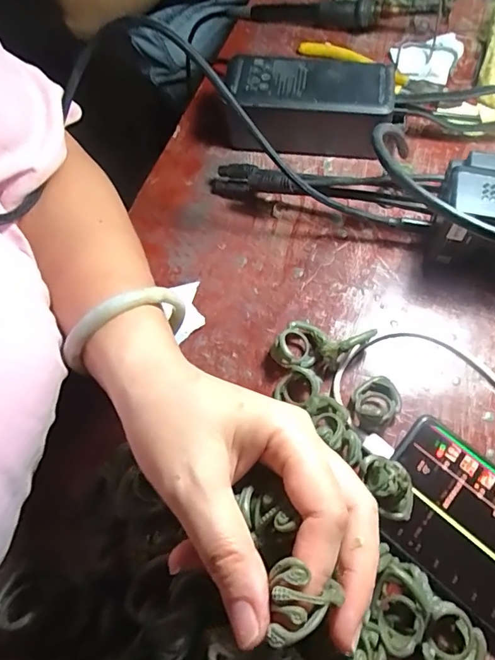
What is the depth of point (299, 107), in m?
0.337
